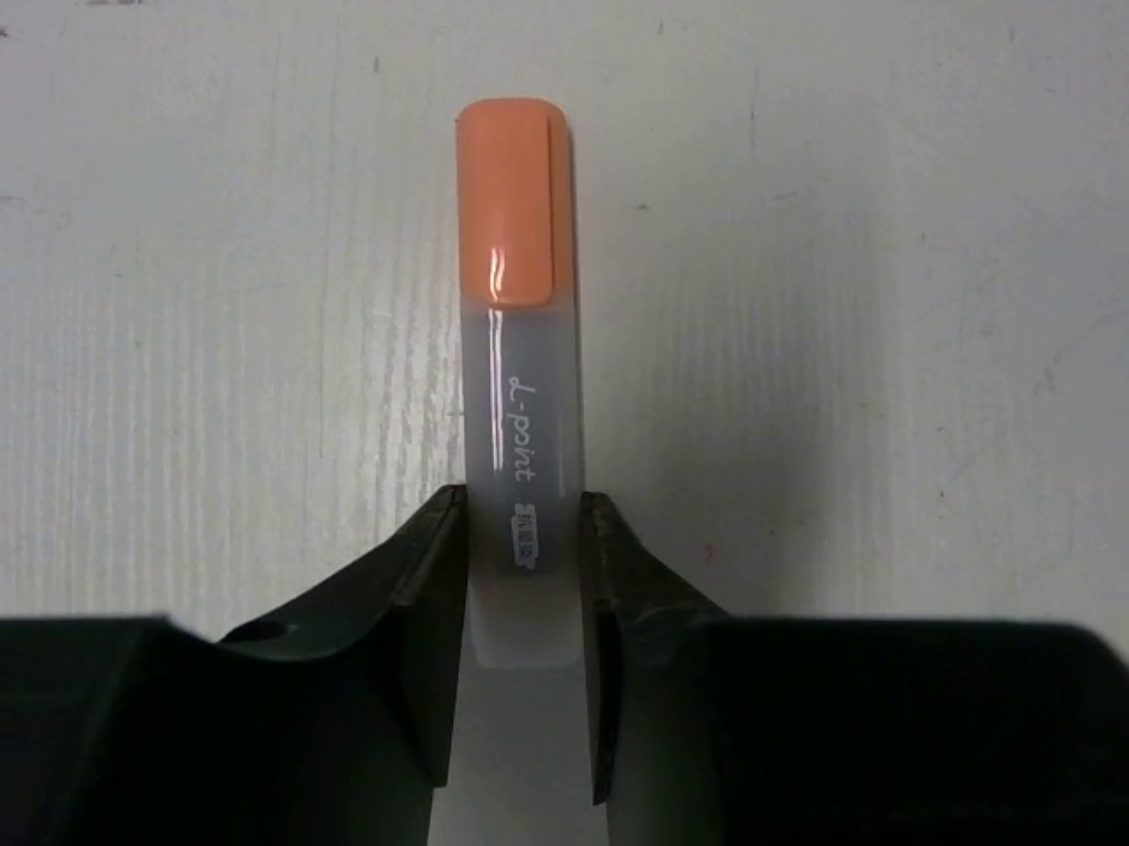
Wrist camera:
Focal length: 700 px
What distance is the orange-capped pink marker seen at (515, 159) from the camera at in centimeters?
Answer: 13.8
How much does the orange-capped pink marker seen at (515, 159) measure along its longest side in centimeters?
Answer: 11.6
What's the actual width across the orange-capped pink marker seen at (515, 159) in centimeters?
Answer: 2.3
